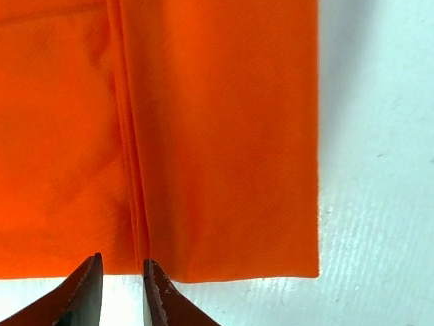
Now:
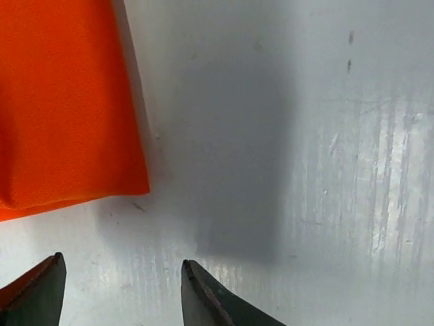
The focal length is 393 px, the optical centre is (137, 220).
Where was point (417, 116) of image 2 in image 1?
out of view
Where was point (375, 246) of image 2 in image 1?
out of view
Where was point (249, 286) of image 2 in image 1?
out of view
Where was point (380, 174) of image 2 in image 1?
out of view
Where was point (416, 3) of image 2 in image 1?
out of view
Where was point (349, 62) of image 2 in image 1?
out of view
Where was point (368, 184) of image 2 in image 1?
out of view
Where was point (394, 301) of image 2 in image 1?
out of view
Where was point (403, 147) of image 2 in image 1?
out of view
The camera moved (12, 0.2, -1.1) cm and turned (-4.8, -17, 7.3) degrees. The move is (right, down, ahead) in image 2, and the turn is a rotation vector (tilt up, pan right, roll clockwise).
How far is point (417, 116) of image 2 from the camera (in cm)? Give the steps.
In image 1: out of view, so can't triangulate
Depth by eye ~ 11.9 cm
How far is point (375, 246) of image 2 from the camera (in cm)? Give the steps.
In image 1: out of view, so can't triangulate
Depth by eye ~ 13.7 cm
